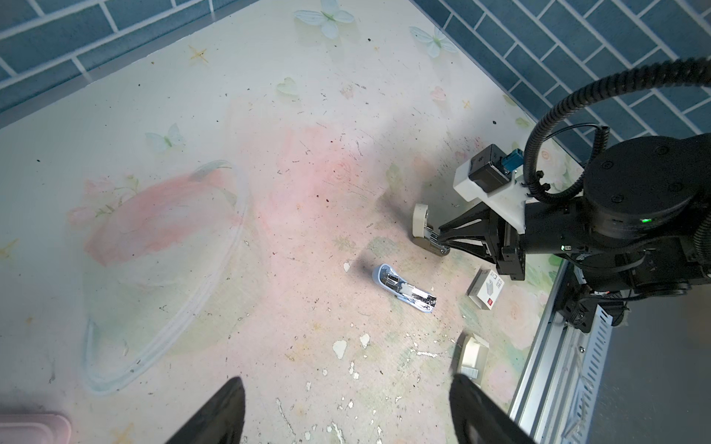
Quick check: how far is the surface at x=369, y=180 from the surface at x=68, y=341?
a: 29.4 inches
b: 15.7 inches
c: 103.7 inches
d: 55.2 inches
b
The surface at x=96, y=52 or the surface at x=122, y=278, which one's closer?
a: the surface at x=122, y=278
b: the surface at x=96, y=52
a
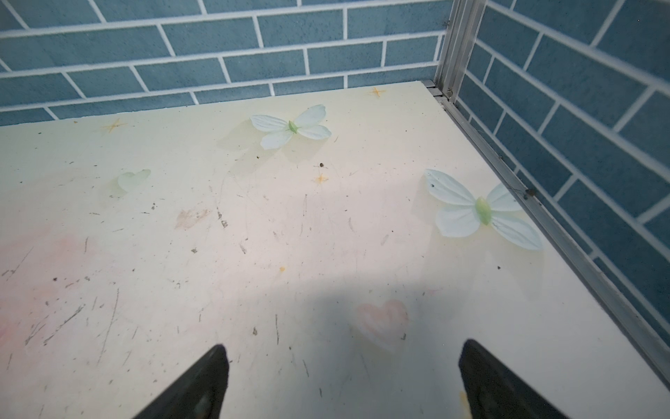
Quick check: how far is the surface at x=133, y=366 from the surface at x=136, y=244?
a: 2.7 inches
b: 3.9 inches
b
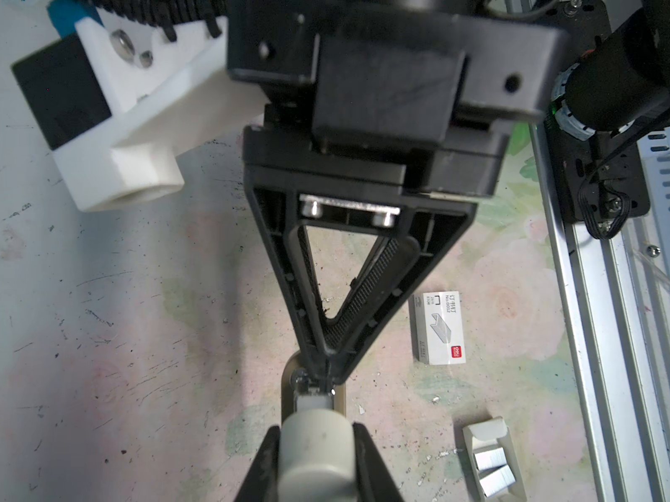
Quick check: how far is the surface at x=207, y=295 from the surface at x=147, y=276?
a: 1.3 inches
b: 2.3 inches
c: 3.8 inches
b
